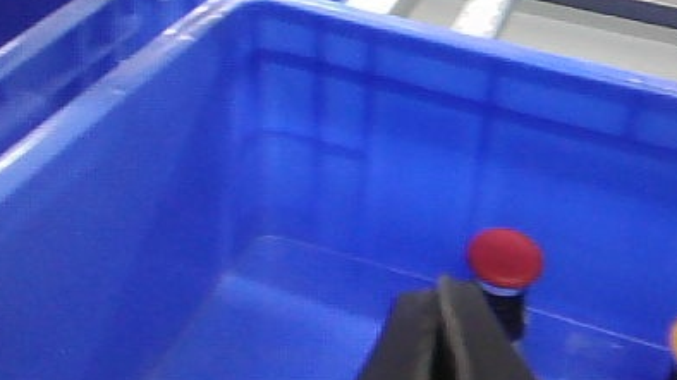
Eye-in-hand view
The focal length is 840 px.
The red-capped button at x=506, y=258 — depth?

Around 41.2 cm.

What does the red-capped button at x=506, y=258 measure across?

Around 3.6 cm, I'd say.

